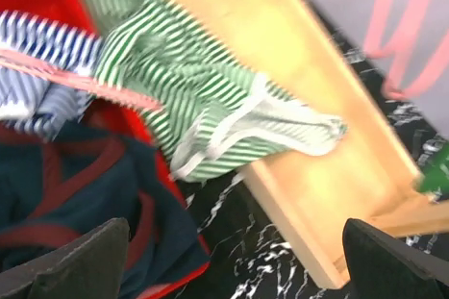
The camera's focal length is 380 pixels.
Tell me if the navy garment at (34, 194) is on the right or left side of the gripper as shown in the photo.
Left.
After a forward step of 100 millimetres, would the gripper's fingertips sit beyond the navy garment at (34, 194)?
Nope.
